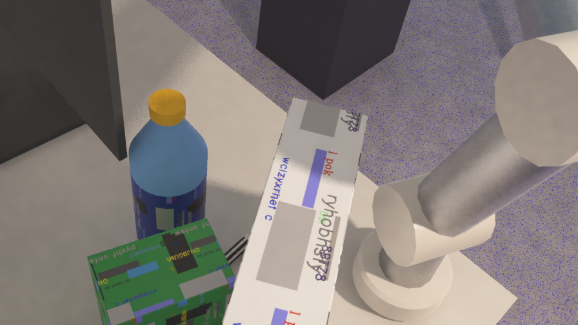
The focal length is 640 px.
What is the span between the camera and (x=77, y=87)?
55.0 cm

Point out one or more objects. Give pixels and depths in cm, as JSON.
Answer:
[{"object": "bottle", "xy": [168, 167], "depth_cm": 54.5}]

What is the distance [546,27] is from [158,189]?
0.333m

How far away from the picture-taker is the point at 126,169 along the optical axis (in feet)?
2.406

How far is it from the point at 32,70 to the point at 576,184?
1543 millimetres

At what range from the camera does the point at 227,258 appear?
66.3cm

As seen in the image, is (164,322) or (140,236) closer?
(164,322)

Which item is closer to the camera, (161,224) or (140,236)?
(161,224)

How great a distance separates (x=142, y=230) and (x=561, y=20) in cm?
41.3

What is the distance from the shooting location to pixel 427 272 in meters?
0.621

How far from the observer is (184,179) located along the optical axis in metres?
0.555

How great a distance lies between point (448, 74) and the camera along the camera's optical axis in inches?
81.04

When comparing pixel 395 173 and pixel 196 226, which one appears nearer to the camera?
pixel 196 226

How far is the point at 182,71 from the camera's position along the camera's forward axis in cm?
84.4

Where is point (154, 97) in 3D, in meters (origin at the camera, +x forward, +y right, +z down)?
(0.525, -0.110, -0.053)

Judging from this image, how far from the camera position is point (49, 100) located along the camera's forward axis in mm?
770

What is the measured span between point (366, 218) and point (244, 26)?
1455 mm

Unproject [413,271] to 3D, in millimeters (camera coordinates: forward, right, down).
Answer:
(618, 120, 105)
